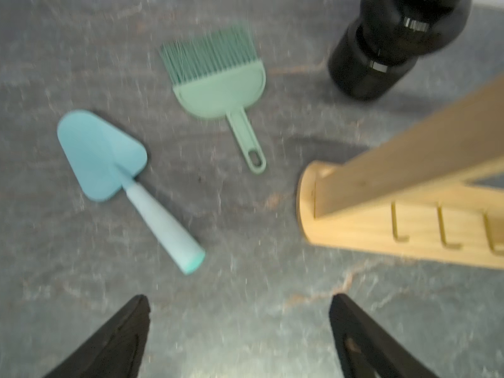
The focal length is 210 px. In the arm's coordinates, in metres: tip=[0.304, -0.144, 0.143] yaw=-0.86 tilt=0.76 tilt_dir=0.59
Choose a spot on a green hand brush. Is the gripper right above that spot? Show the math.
Green hand brush: pixel (218, 81)
Going straight down, the gripper lands at: (220, 276)
Error right in the picture ≈ -0.006 m
Error up in the picture ≈ 0.217 m
Picture right, in the arm's axes = (cos(yaw), sin(yaw)) = (cos(-0.86), sin(-0.86)) = (0.652, -0.758)
Picture up, in the arm's axes = (-sin(yaw), cos(yaw)) = (0.758, 0.652)
Move = error right * picture right + error up * picture up = -0.006 * (0.652, -0.758) + 0.217 * (0.758, 0.652) = (0.161, 0.146) m
New position = tip + move = (0.304, -0.144) + (0.161, 0.146) = (0.465, 0.002) m
Length of the move = sqrt(0.161^2 + 0.146^2) = 0.217 m
Lined up (within 0.02 m)? 0.217 >= 0.02, so no
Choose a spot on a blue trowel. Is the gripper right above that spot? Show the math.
Blue trowel: pixel (107, 160)
Going straight down, the gripper lands at: (220, 276)
Error right in the picture ≈ -0.125 m
Error up in the picture ≈ 0.113 m
Picture right, in the arm's axes = (cos(yaw), sin(yaw)) = (cos(-0.86), sin(-0.86)) = (0.652, -0.758)
Picture up, in the arm's axes = (-sin(yaw), cos(yaw)) = (0.758, 0.652)
Move = error right * picture right + error up * picture up = -0.125 * (0.652, -0.758) + 0.113 * (0.758, 0.652) = (0.004, 0.168) m
New position = tip + move = (0.304, -0.144) + (0.004, 0.168) = (0.308, 0.024) m
Length of the move = sqrt(0.004^2 + 0.168^2) = 0.168 m
Lined up (within 0.02 m)? 0.168 >= 0.02, so no
